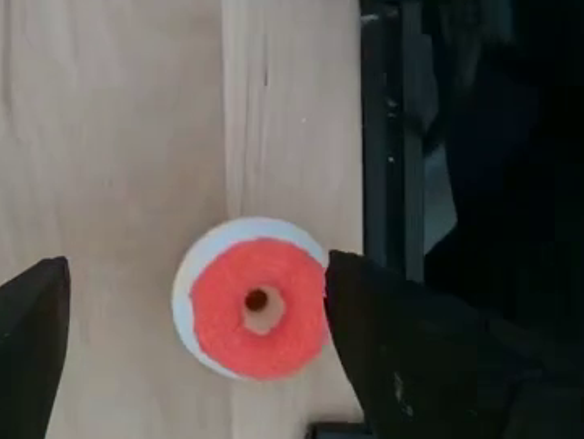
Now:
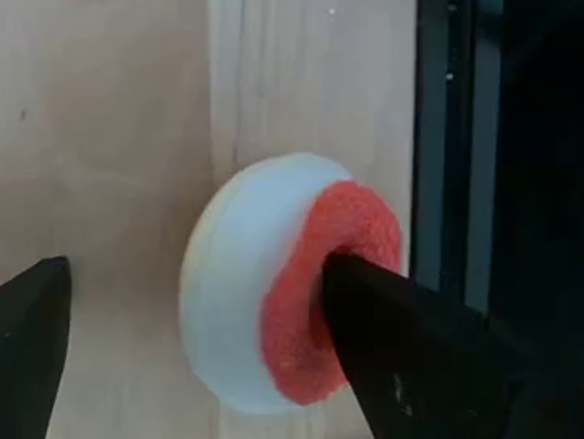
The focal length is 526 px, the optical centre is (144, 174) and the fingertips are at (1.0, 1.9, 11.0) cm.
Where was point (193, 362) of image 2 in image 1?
[185, 344]
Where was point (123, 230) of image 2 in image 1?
[166, 253]
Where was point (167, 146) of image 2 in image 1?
[196, 203]
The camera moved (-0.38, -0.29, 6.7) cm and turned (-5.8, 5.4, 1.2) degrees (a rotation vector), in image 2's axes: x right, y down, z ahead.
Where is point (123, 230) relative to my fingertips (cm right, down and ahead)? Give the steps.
Match in image 1: (166, 253)
Lens distortion: small
With the camera's turn undone = (166, 253) rotated by (5.8, -5.4, -1.2) degrees = (117, 199)
Parallax in y = 199 − 230 = -31 px
Pixels from centre = 199 − 174 = 25 px
Depth = (focal length × move down − pixels from centre × move ahead) / parallax = (526 × (-0.29) − 25 × 6.7) / (-31) = (-152.54 − 167.5) / (-31) = -320.04 / (-31) = 10.3 cm
Right of the camera = (x − centre x) × depth / focal length = (123 − 144) × 10.3 / 526 = -0.4 cm
Down from the camera = (y − centre y) × depth / focal length = (230 − 174) × 10.3 / 526 = 1.1 cm
From the fingertips = (right, down, depth) − fingertips = (-0.4, 1.1, 10.3) − (1.0, 1.9, 11.0) = (-1.4, -0.8, -0.7) cm
Would the fingertips close on that exact spot? yes
